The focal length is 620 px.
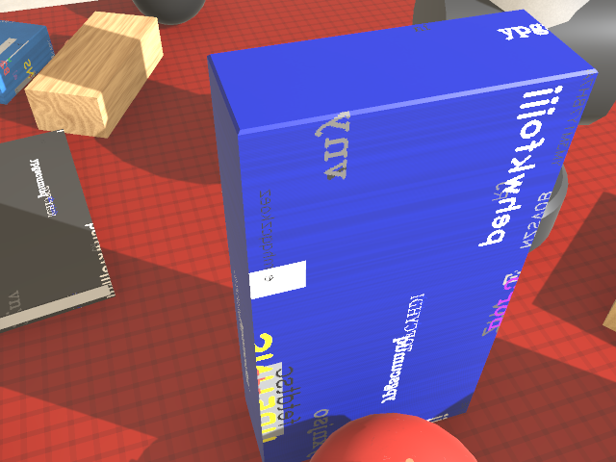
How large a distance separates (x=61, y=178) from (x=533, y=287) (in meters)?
0.283

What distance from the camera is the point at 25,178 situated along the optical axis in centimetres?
37.9

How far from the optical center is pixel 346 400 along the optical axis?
24.2 cm

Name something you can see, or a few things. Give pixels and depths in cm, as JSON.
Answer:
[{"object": "box", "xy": [384, 211], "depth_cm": 17.2}]

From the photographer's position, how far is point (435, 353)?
0.238 metres

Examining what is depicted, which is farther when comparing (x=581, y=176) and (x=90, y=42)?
(x=90, y=42)

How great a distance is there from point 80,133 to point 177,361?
0.668ft

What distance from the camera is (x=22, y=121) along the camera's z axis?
1.443 ft

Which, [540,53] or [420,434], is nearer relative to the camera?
[540,53]

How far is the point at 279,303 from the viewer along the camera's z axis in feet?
0.613

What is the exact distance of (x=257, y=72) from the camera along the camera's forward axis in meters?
0.157

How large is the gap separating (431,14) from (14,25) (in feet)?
1.134

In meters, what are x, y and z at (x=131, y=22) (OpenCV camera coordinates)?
(-0.135, -0.159, 0.477)

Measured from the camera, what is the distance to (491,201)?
0.184m

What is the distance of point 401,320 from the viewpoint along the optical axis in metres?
0.215

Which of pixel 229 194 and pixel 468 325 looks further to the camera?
pixel 468 325

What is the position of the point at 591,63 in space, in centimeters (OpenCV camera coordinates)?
(12.5, -7.4, 27.6)

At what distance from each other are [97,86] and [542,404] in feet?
1.080
